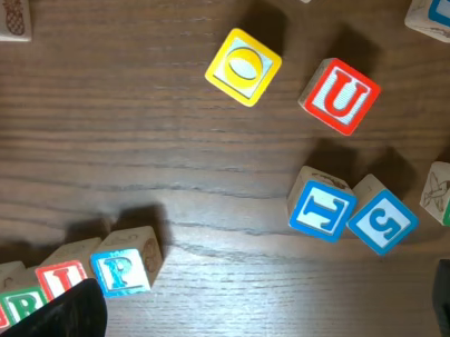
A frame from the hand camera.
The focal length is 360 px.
How big is the sideways gap from the hand to the blue block at (383, 224), and which way? Tell me briefly.
=> Approximately 7.0 centimeters to the right.
Along the gripper's pointing direction, how far is the fingertip plane from the blue block at (383, 224)? Tell me briefly.
=> Around 10.0 centimeters to go.
